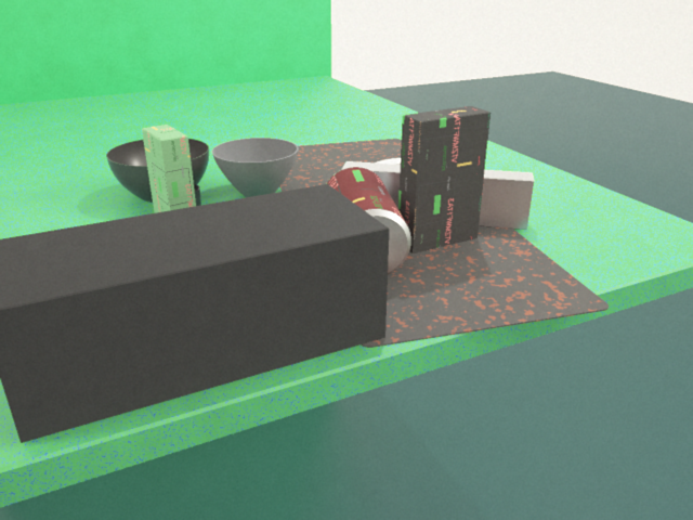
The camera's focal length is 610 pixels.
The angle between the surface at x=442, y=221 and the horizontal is 90 deg.
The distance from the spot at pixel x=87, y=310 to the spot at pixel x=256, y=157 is 43.8 cm.
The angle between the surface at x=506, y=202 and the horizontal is 90 deg.
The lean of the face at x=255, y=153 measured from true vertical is 26 deg.
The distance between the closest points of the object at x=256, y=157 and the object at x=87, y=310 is 18.7 cm.
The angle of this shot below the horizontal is 27 deg.
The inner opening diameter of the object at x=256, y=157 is 9.5 cm.
